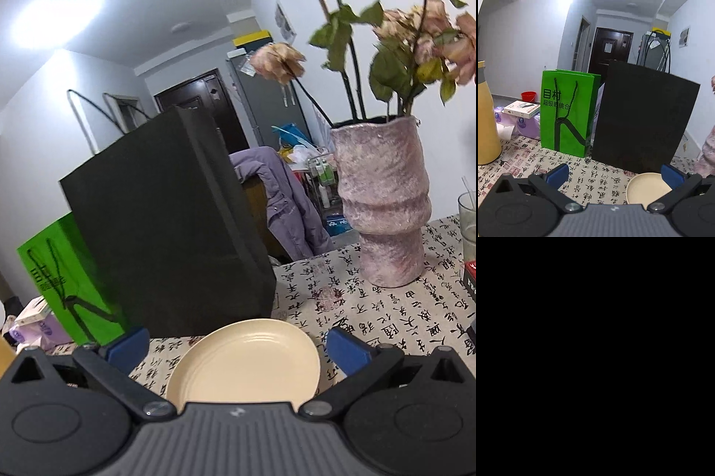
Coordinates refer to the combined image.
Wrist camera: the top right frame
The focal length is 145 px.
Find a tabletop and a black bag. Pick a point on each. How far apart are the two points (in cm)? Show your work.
Tabletop: at (519, 160), depth ≈ 40.6 cm
Black bag: at (643, 123), depth ≈ 41.4 cm
Gap across the image ≈ 42.5 cm
Depth gap = 41.4 - 40.6 = 0.8 cm
Total distance = √(gap across the image² + depth gap²) = √(42.5² + 0.8²) = 42.5 cm
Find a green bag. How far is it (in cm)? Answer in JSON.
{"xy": [568, 112], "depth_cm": 41.7}
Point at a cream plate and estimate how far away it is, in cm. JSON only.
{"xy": [646, 188], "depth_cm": 42.8}
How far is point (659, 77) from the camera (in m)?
0.36
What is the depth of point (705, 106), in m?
1.17
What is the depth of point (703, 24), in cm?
117.9
